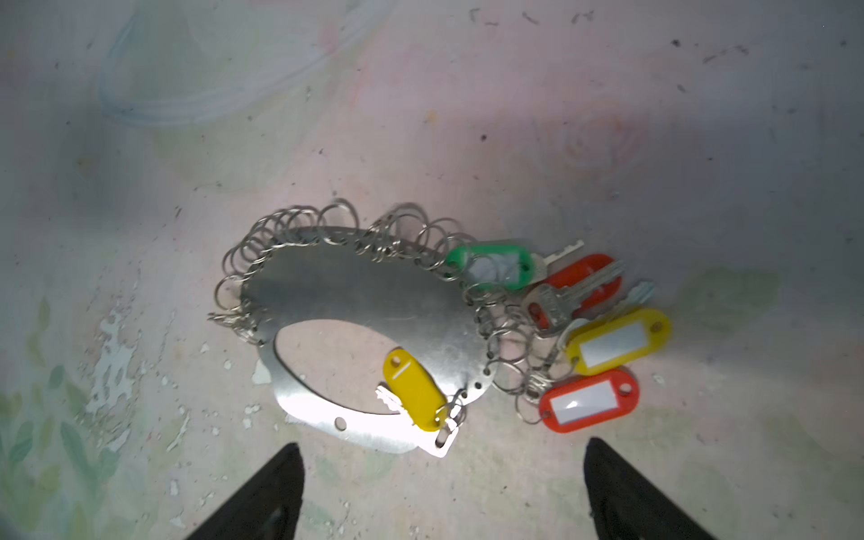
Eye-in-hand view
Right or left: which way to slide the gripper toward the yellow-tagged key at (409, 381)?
left
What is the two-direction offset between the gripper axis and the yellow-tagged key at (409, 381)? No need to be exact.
left: 2cm and down: 4cm
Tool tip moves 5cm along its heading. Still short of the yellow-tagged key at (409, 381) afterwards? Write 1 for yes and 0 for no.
1
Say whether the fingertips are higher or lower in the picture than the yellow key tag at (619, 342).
lower
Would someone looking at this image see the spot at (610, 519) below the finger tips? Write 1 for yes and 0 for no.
1
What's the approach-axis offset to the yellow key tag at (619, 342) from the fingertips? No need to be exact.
6cm
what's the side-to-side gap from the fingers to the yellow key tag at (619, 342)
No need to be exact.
right: 9cm
